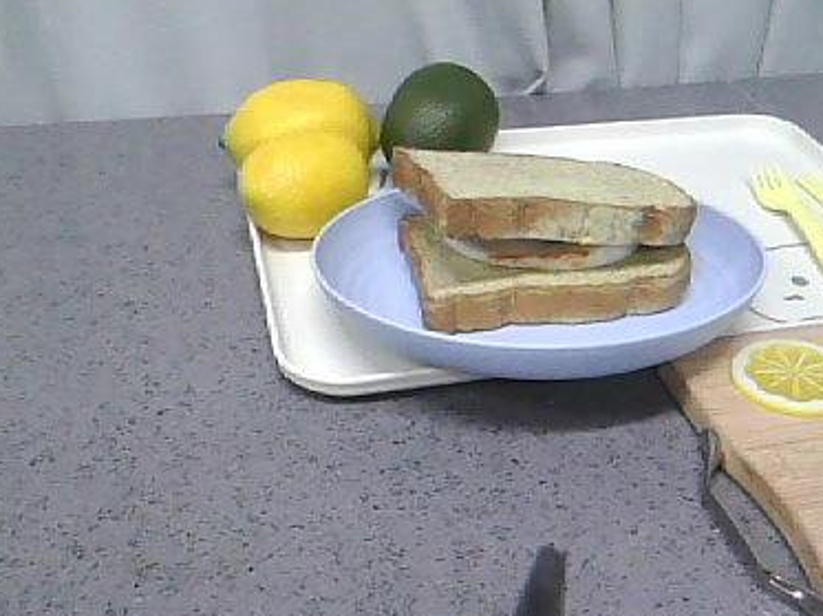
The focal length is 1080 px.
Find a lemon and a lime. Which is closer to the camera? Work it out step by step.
Lemon: pixel (795, 376), depth: about 49.2 cm
Lime: pixel (442, 109), depth: about 63.2 cm
Depths: 49.2 < 63.2
Closer: lemon
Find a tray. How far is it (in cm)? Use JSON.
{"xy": [711, 153], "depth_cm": 72.9}
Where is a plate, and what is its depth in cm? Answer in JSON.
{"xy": [358, 263], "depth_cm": 55.6}
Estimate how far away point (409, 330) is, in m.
0.456
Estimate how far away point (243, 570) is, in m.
0.412
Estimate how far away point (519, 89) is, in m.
0.812
